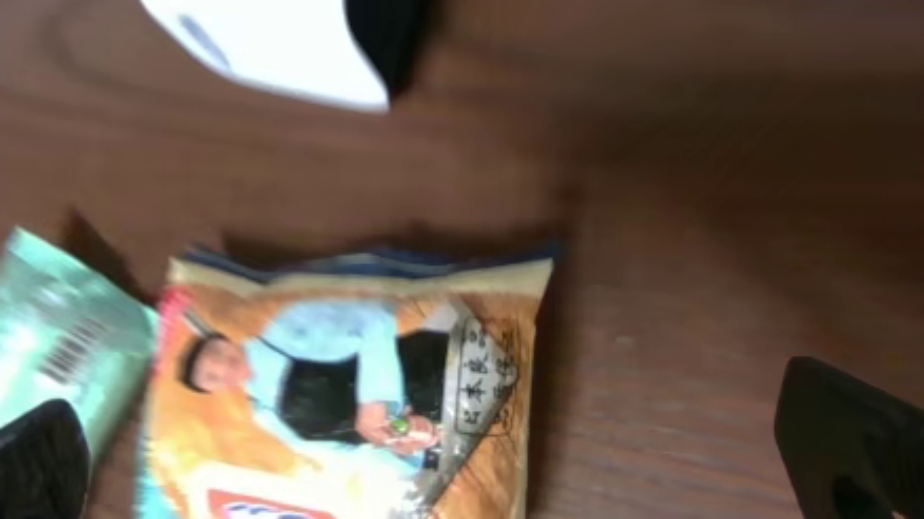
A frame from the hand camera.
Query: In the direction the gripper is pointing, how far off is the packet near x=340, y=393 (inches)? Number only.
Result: 2.3
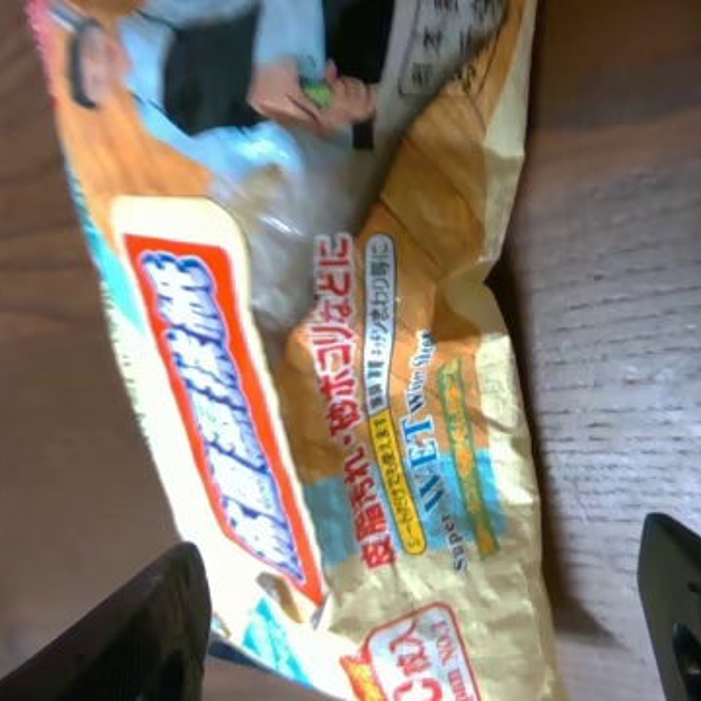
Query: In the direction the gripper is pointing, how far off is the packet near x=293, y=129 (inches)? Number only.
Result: 1.3
